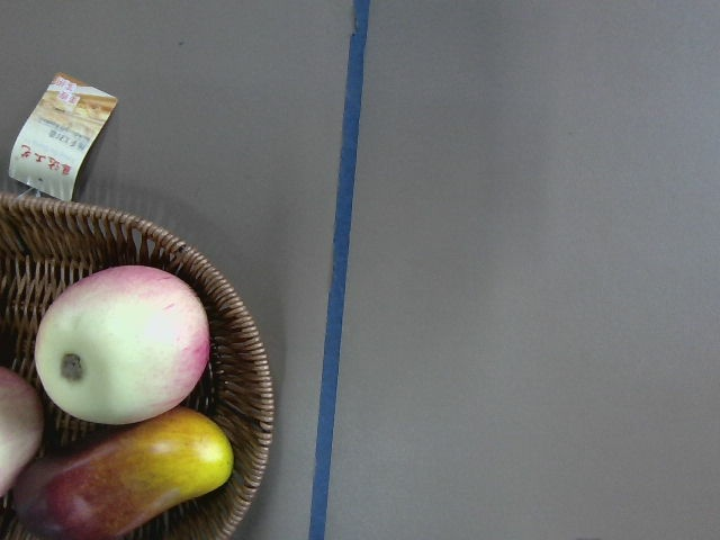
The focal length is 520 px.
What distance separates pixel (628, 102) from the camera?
12.7in
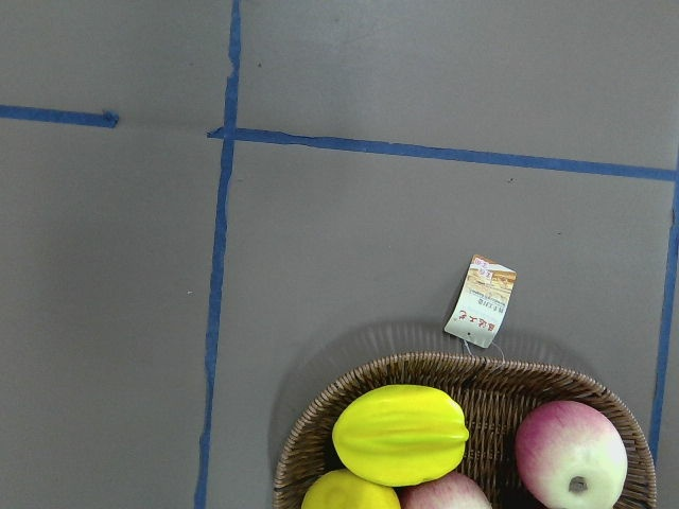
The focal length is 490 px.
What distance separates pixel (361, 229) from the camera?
16.4in
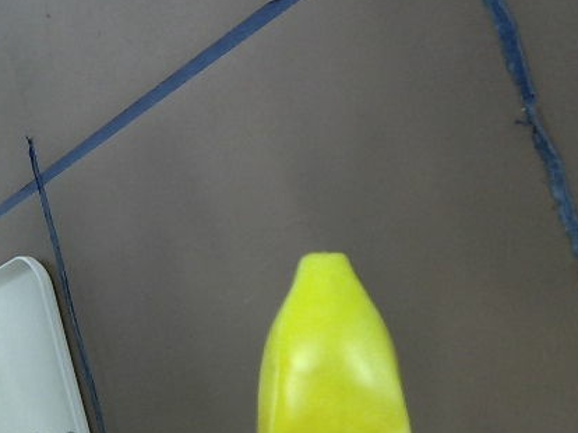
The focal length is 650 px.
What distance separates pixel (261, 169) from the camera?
14.6in
